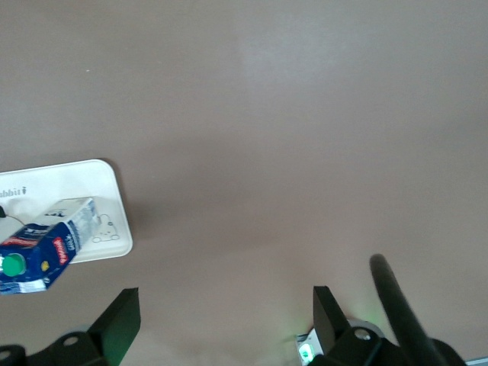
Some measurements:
The remaining forward travel before the fingers are even with the carton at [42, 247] is 11.0 inches.
The lateral correction needed for the carton is to the left.
